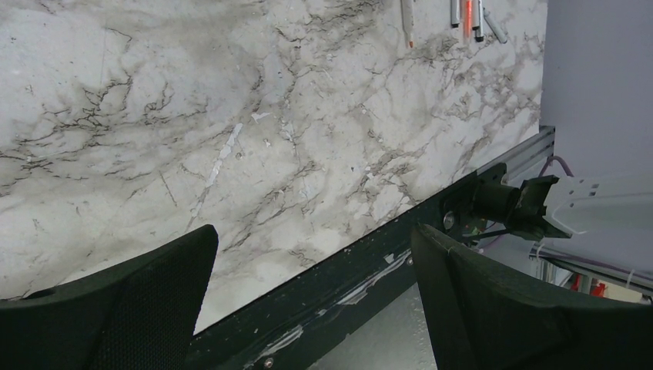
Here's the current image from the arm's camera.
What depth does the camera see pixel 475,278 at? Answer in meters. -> 0.086 m.
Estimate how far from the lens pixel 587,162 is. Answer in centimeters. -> 69.1 cm.
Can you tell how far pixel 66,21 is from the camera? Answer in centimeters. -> 20.8 cm.
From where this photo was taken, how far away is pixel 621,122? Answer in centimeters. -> 61.9 cm.
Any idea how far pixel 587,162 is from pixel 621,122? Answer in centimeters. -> 10.0 cm.
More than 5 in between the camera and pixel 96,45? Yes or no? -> Yes.
